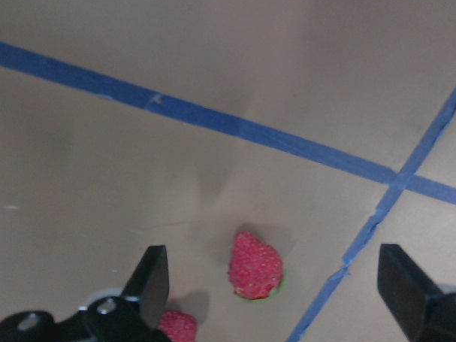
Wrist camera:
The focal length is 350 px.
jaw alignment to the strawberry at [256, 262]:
0.7cm to the left and 1.4cm down
